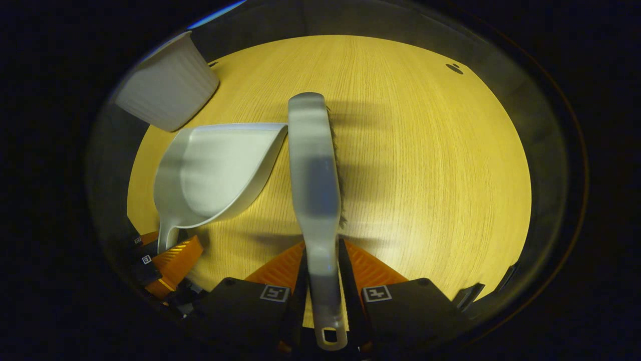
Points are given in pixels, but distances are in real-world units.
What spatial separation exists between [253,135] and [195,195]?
0.414ft

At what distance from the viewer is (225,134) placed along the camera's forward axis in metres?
0.19

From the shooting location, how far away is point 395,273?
0.08 meters

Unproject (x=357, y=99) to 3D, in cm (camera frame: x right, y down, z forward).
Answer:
(4.8, -12.9, 18.1)

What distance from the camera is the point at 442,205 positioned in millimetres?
142

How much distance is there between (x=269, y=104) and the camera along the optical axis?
0.19 m

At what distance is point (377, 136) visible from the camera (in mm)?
167

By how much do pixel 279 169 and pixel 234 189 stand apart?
62 millimetres

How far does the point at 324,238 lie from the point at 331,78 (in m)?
0.24

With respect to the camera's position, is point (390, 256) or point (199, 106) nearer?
point (390, 256)

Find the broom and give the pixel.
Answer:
(313,165)

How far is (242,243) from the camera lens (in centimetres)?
15.4

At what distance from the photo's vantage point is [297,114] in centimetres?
12.1

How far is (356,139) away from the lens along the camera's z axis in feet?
0.55

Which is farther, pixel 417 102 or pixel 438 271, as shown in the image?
pixel 417 102

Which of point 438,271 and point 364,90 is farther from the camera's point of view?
point 364,90

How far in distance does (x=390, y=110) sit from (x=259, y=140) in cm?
17.3

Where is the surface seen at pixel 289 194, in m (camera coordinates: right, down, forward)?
(-0.033, 0.011, 0.161)
